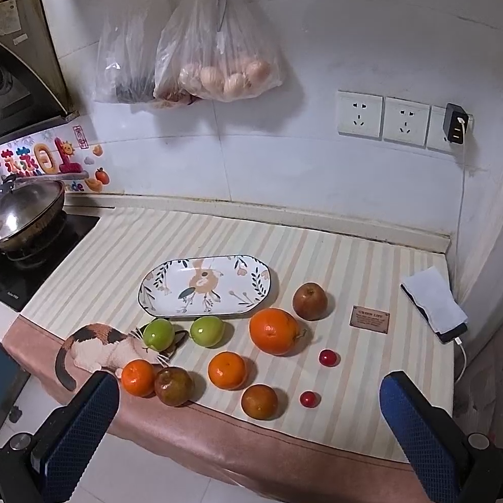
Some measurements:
Q: Putting the small orange seen at column 227, row 368 and the small brown card seen at column 363, row 318 in a lunchbox without changing their sideways order in the image, on which side does the small brown card seen at column 363, row 318 end up: right or left?
A: left B: right
A: B
Q: Hooking the small brown card seen at column 363, row 318 and towing it leftward across the picture would take it which way, away from the centre or toward the centre?
A: toward the centre B: away from the centre
A: A
